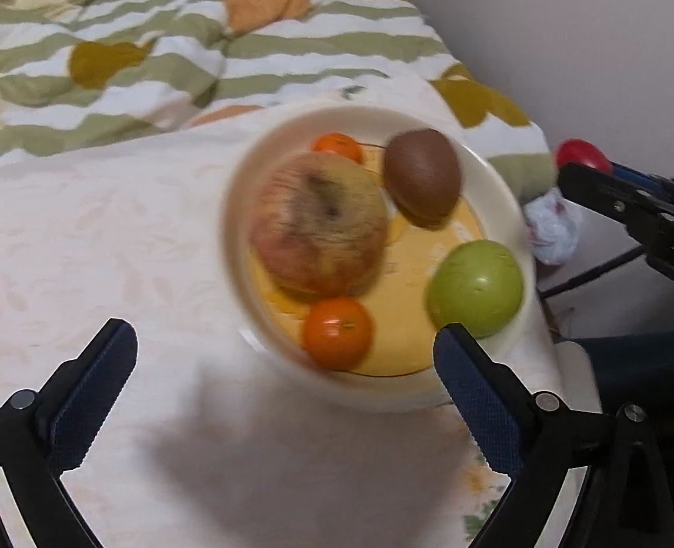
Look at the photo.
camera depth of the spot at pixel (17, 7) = 42 cm
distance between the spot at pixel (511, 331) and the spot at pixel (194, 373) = 18 cm
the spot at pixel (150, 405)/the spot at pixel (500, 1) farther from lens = the spot at pixel (500, 1)
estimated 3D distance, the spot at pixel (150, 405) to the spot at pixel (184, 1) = 75 cm
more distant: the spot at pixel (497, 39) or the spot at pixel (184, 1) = the spot at pixel (497, 39)
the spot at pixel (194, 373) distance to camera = 18 cm
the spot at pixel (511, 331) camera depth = 19 cm
